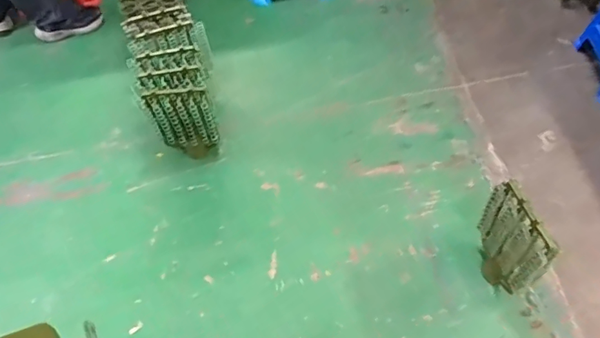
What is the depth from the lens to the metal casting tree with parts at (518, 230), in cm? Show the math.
Opposite edges: (492, 190), (546, 271)
Actual size parallel to the image plane ≈ 26.7 cm
Apparent size = sqrt((546 - 492)^2 + (271 - 190)^2) = 97 px
Focal length ≈ 490 px
Depth = focal length * actual size / apparent size = 490 * 26.7 / 97 = 134.9 cm
